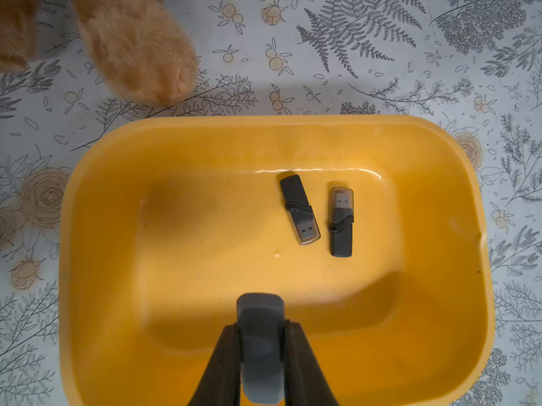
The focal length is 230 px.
Prompt: Along the viewing direction, how far away is the spot at pixel (9, 358)? [mm] Just the number.
Response: 151

Prompt: Check whether the spot at pixel (528, 314) lies at a greater depth than the spot at pixel (210, 102).
Response: Yes.

Prompt: How far does the camera sit from the spot at pixel (457, 50)? [mm] Just the number.
Response: 235

Prompt: Tell me whether the spot at pixel (19, 14) is closer to the camera than the spot at pixel (30, 178).
Response: Yes.

